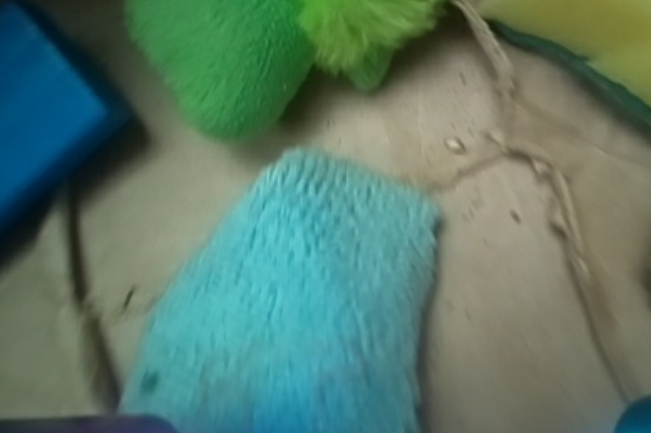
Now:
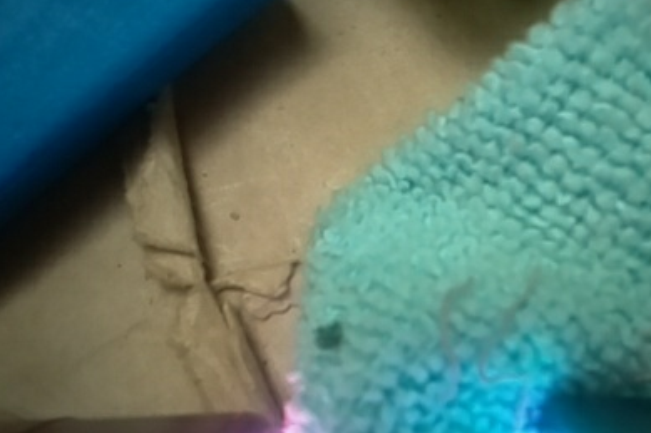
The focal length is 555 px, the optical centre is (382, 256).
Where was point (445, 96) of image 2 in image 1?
[231, 191]
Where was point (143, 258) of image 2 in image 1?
[43, 282]
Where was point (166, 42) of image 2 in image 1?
[52, 172]
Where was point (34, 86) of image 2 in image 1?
out of view
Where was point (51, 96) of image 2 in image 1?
out of view
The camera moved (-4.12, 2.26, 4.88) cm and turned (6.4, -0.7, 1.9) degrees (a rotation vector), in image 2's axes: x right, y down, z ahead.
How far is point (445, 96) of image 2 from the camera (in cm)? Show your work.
In image 1: (231, 191)
Lens distortion: small
Corrected for the turn = (231, 191) rotated by (-6.4, 0.7, -1.9) degrees = (238, 258)
Shift in x = 238 - 445 = -207 px
Pixels from centre = 238 - 382 = -144 px
Depth = (focal length * move right - pixels from centre * move ahead) / shift = (555 * (-4.12) - (-144) * 4.88) / (-207) = (-2286.6 - (-702.72)) / (-207) = -1583.88 / (-207) = 7.7 cm
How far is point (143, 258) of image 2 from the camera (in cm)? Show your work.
In image 1: (43, 282)
Lens distortion: too large to triangulate
Depth by eye ≈ 7.3 cm
